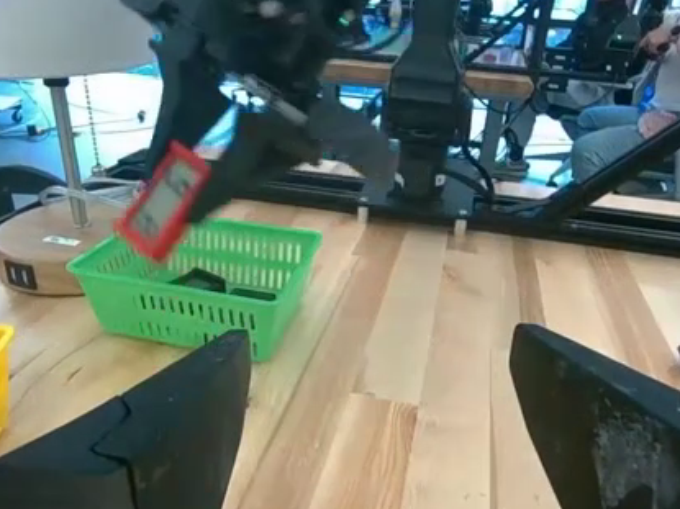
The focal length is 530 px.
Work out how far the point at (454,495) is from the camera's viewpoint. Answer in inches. I'd say 10.8 in.
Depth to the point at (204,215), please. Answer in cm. Roughly 29.1 cm.
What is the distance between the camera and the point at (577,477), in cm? Estimated at 8.3 cm.
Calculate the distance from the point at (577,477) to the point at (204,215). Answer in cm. Roughly 24.3 cm.
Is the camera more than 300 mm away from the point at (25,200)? yes
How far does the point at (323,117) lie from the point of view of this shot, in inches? Somewhere near 9.7 in.
